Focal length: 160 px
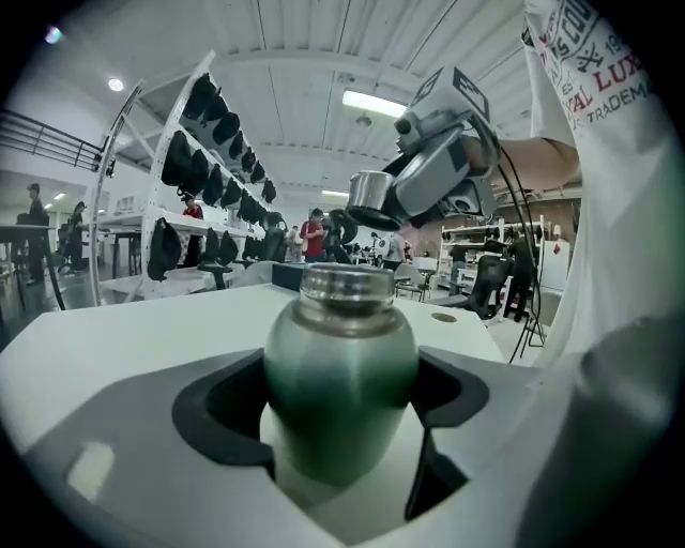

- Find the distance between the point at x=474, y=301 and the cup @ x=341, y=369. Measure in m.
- They're about 2.11 metres apart.
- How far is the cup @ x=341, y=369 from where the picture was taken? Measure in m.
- About 0.06 metres from the camera.
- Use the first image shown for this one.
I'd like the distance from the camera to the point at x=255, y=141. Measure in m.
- 2.33 metres or so.
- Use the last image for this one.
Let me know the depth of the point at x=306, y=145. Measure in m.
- Estimated at 2.68 metres.
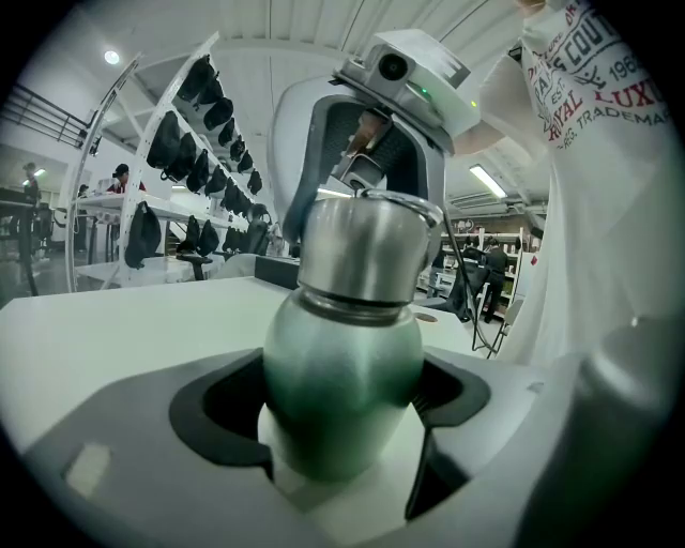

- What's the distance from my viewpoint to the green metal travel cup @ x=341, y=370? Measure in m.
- It's roughly 0.06 metres from the lens.
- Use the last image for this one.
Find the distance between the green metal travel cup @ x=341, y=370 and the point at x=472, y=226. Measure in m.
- Estimated: 5.70 metres.
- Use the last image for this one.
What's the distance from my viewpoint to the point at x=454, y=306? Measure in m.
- 1.66 metres from the camera.
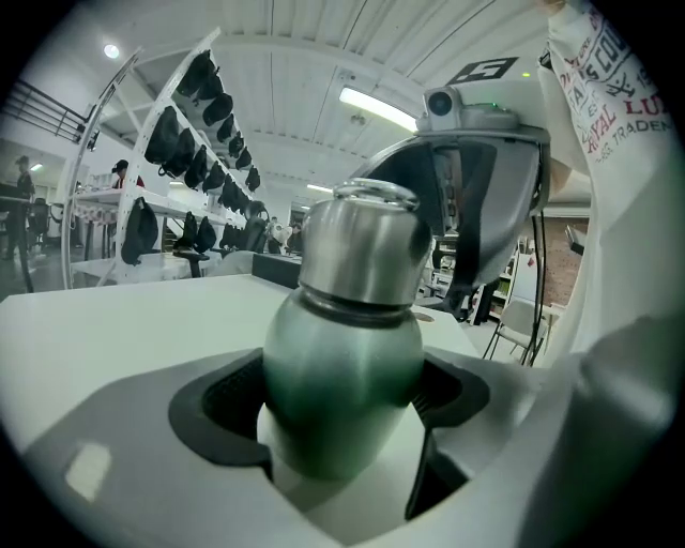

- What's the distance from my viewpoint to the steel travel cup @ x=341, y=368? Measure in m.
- About 0.07 metres.
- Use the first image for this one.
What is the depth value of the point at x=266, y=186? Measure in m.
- 1.88 metres, roughly.
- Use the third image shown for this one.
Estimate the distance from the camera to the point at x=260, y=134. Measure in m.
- Approximately 2.34 metres.
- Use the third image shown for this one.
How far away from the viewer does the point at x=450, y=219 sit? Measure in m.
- It's roughly 0.13 metres from the lens.
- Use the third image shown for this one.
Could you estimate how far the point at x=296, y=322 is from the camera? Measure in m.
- Maybe 0.08 metres.
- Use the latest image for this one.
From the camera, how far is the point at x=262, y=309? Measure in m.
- The point at x=262, y=309 sits about 0.26 metres away.
